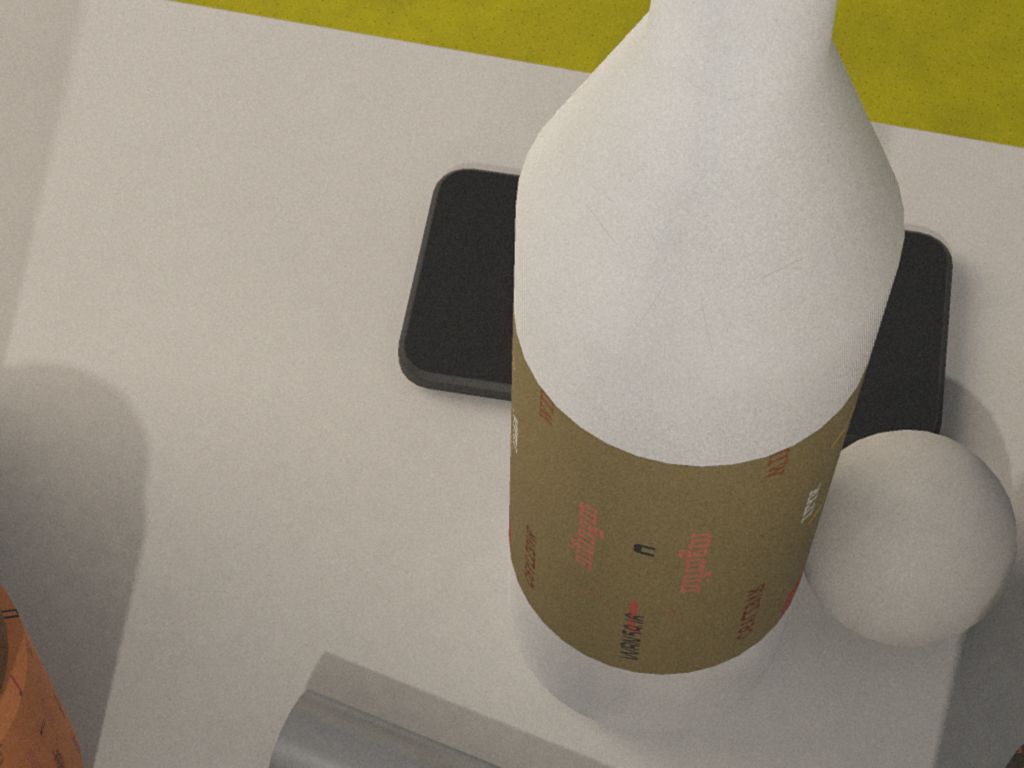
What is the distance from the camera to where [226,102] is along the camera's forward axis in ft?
2.130

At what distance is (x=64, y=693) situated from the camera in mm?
549

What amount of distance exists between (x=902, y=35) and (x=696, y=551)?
1.209 m

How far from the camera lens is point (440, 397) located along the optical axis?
1.956ft

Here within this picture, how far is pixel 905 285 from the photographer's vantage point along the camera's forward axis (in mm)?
608

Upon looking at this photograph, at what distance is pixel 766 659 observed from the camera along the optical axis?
0.539m

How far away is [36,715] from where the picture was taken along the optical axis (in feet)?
1.565

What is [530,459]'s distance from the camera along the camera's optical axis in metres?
0.458

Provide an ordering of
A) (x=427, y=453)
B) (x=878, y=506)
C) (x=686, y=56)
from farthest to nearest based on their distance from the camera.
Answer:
(x=427, y=453)
(x=878, y=506)
(x=686, y=56)

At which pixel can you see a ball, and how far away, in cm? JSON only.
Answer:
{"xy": [912, 539], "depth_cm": 51.5}

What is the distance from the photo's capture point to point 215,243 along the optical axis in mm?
622

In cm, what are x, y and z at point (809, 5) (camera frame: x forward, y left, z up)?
(33.3, -4.8, 6.1)

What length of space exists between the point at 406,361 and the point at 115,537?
96 mm

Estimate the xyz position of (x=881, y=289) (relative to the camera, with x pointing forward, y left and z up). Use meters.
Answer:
(0.393, -0.070, 0.018)

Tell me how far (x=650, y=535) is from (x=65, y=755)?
16.5 centimetres

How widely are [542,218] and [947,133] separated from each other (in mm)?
1205

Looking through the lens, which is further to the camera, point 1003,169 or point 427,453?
point 1003,169

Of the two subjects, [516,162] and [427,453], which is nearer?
[427,453]
